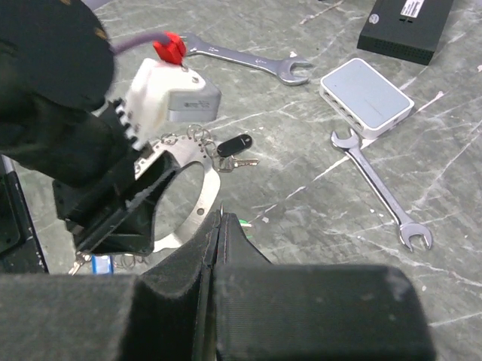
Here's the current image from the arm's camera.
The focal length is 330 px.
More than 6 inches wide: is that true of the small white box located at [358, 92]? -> No
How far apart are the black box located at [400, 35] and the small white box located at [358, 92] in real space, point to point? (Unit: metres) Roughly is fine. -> 0.11 metres
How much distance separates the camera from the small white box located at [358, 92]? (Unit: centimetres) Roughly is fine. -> 42 centimetres
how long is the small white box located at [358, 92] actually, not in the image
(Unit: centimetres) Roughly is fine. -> 11 centimetres
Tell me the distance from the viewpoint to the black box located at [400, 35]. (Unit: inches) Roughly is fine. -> 17 inches
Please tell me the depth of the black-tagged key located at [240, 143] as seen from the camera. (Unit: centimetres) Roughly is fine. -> 43 centimetres
